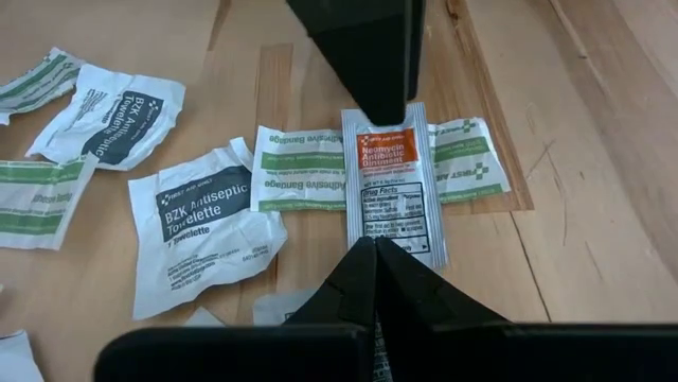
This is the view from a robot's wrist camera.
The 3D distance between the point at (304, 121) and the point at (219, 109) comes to 0.037 m.
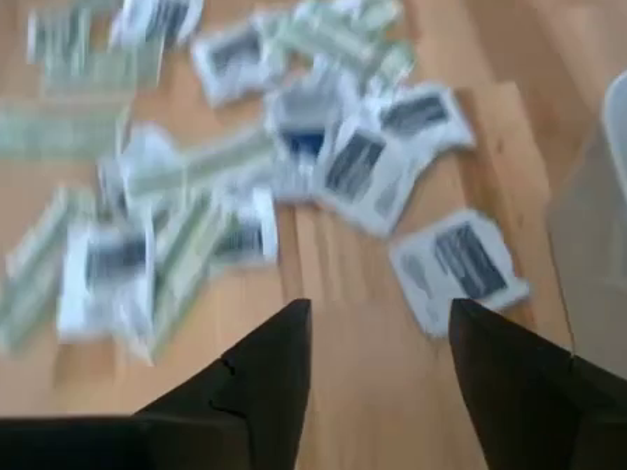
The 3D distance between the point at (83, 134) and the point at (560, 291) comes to 0.273 m.
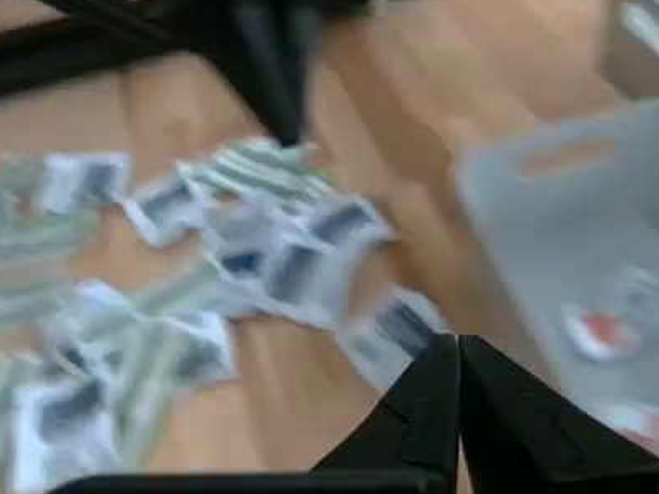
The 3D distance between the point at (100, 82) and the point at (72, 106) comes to 0.033 m.
